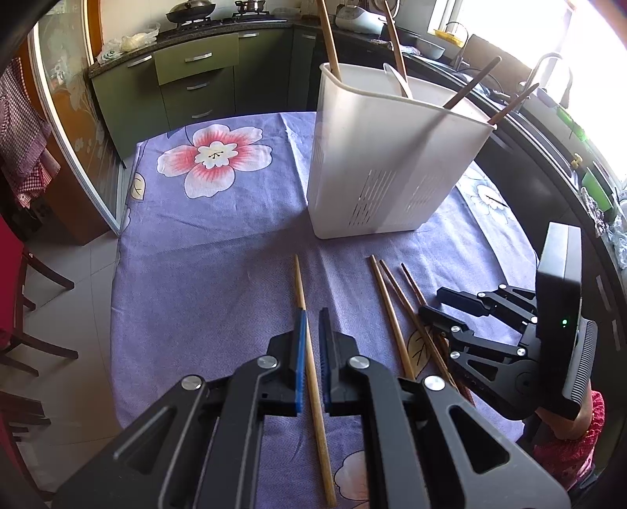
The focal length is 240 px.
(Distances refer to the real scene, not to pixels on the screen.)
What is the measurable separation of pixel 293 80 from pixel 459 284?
1692 millimetres

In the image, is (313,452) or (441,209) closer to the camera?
(313,452)

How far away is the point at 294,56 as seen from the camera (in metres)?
1.178

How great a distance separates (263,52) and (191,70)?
0.476m

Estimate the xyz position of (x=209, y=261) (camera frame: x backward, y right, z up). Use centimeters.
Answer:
(-22.0, -9.9, -0.5)

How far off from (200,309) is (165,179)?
196 millimetres

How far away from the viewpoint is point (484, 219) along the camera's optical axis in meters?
0.307

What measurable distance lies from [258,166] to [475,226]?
1.042 feet

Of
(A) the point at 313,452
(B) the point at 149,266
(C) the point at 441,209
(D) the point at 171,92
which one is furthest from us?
(D) the point at 171,92

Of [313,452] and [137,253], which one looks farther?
[137,253]

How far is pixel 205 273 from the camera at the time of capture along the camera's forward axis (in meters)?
0.213

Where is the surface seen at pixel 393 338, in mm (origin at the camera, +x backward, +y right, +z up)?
(-203, 76, -75)

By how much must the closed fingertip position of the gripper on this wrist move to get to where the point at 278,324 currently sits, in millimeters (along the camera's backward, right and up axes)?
(-69, -28, -23)

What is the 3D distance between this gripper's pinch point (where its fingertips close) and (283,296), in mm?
85

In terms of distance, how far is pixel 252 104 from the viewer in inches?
56.46

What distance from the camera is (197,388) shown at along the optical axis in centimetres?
6.3

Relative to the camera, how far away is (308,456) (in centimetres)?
14.4

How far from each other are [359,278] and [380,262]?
0.101 ft

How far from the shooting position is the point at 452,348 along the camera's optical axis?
15.8 cm

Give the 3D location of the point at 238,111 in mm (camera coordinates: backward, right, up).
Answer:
(-1429, -515, 1036)

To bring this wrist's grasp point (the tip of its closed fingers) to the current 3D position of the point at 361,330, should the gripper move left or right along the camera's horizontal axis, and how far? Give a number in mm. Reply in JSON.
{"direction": "right", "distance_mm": 45}

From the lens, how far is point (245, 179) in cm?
28.0

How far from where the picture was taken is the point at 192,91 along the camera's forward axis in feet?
3.622

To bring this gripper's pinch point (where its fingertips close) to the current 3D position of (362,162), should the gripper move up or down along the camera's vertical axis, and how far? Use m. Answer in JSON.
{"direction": "up", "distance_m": 0.101}

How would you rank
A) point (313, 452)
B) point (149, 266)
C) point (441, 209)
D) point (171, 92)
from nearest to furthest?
point (313, 452) < point (149, 266) < point (441, 209) < point (171, 92)

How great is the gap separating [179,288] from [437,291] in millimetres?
256
